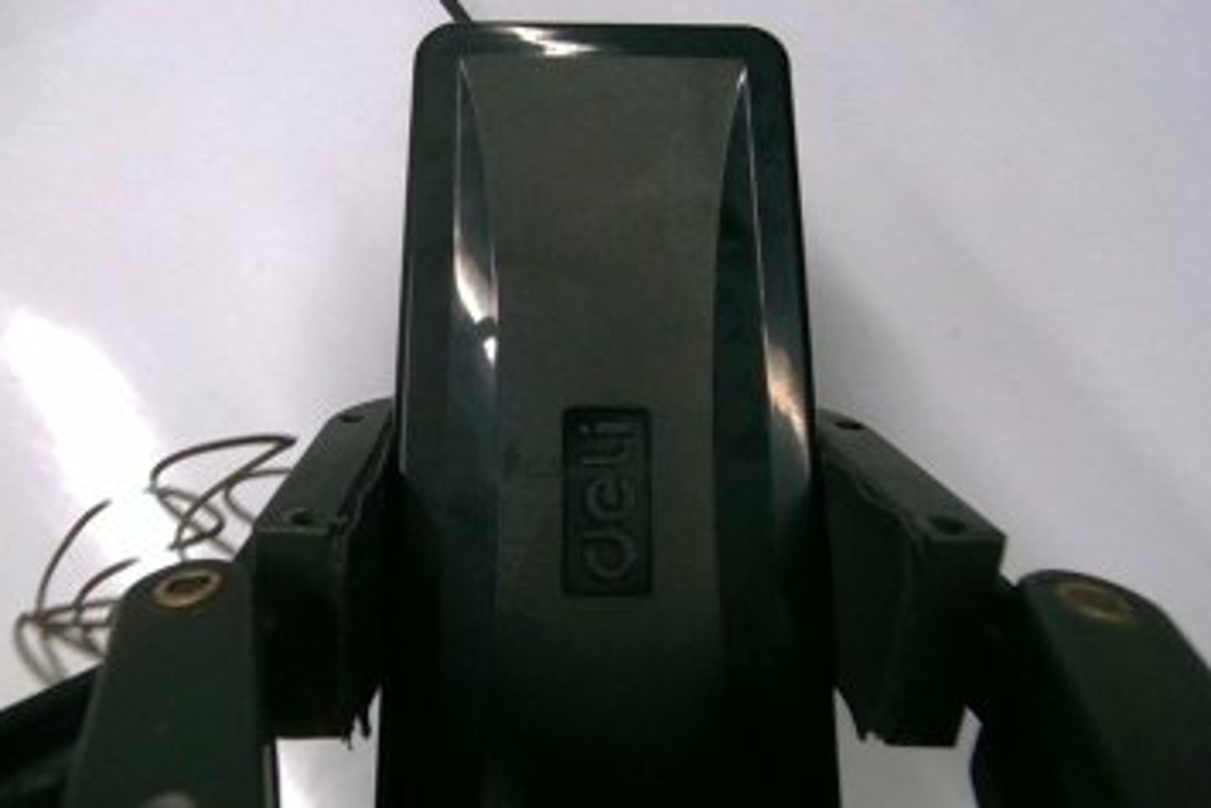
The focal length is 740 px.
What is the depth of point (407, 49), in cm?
16.0
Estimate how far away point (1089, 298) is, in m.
0.145
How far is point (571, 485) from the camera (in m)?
0.074
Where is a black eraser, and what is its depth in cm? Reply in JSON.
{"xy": [608, 414], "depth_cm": 7.5}
